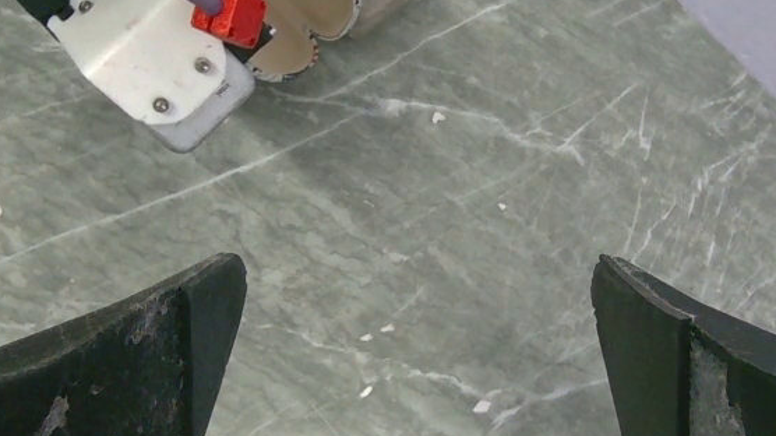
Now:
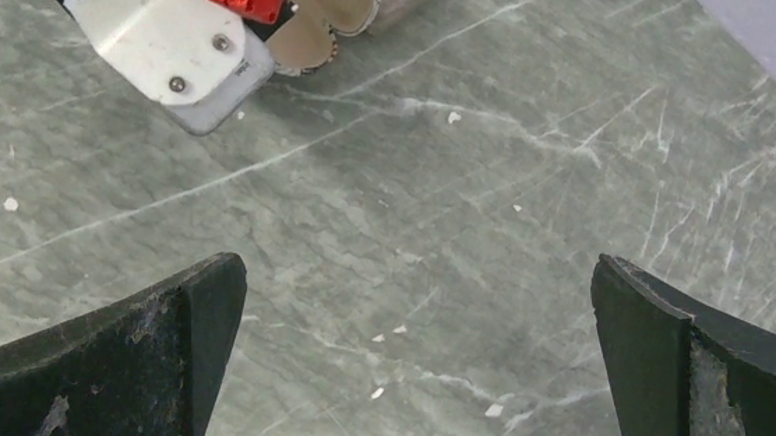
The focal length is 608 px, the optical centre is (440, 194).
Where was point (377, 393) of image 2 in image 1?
[366, 391]
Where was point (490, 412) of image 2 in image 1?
[478, 409]
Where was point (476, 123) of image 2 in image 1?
[460, 123]
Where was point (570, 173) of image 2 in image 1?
[553, 172]
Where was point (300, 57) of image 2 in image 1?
[282, 64]
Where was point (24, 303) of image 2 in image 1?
[10, 309]
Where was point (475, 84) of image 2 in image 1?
[458, 84]
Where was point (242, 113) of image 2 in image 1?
[226, 116]
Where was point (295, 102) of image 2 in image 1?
[279, 104]
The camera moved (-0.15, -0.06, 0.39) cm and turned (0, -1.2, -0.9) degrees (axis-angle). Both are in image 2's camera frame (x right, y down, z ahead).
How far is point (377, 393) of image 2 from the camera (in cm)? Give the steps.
Match in image 1: (366, 391)
Lens distortion: small
Corrected for the turn = (366, 391) rotated by (0, 1.2, 0.9) degrees = (376, 389)
Parallax in y = 389 - 393 = -4 px, too small to triangulate
Depth: about 36.0 cm
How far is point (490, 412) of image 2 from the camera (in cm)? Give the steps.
Match in image 1: (478, 409)
Lens distortion: small
Corrected for the turn = (478, 409) rotated by (0, 1.2, 0.9) degrees = (487, 410)
Parallax in x = 487 - 490 = -3 px, too small to triangulate
Depth: about 37.8 cm
